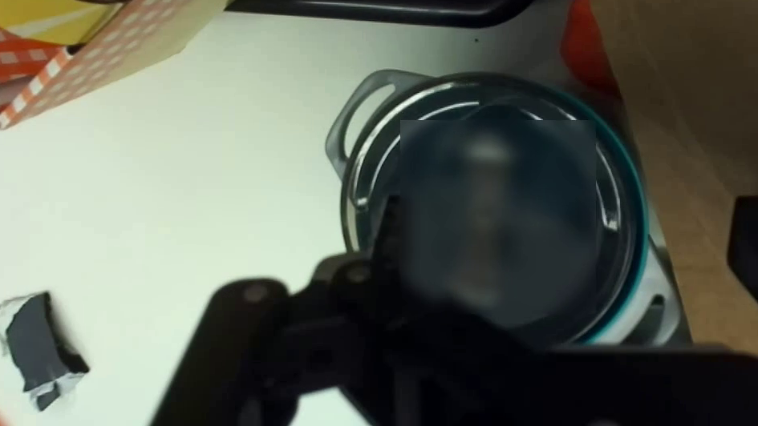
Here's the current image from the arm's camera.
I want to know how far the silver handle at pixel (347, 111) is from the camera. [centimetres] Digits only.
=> 23.3
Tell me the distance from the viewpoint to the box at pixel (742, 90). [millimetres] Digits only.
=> 170
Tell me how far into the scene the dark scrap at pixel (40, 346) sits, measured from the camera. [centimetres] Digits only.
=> 38.7
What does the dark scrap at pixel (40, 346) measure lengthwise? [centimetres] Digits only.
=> 7.4
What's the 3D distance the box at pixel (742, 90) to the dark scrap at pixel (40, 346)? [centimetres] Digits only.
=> 44.3
